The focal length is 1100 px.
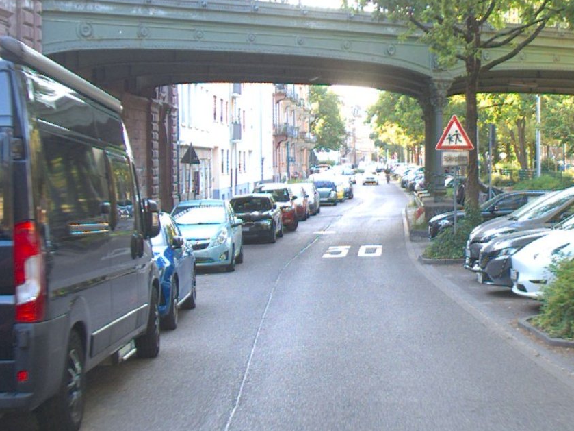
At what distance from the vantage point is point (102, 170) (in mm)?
9044

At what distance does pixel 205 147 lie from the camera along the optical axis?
182 ft

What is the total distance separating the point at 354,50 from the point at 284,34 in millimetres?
2454

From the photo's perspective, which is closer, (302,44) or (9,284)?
(9,284)

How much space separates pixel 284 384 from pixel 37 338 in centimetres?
302

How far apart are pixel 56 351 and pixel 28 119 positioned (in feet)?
4.53

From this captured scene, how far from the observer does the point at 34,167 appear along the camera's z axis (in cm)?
694

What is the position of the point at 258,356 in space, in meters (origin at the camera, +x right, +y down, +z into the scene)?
(-0.28, 1.35, 11.19)

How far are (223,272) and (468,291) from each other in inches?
312

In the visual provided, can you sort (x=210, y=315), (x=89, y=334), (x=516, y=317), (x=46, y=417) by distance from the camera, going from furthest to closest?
(x=210, y=315) → (x=516, y=317) → (x=89, y=334) → (x=46, y=417)

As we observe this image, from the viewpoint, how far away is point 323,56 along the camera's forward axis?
3237 centimetres

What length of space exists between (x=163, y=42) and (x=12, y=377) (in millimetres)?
23592

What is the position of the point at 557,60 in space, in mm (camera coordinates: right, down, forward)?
(9309, -5075, 37292)

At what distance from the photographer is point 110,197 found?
929 cm

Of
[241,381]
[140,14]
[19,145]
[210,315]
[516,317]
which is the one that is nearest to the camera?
[19,145]

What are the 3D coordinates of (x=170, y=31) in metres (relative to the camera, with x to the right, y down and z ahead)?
(-3.10, -4.68, 29.92)

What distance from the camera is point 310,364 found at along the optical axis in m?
10.6

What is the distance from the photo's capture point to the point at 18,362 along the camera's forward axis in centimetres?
696

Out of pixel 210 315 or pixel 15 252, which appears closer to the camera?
pixel 15 252

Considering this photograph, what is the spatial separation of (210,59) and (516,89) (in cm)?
2010

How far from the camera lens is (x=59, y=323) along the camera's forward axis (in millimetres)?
7057

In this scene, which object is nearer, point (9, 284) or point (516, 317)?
point (9, 284)

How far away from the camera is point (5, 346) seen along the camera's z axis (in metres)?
6.96
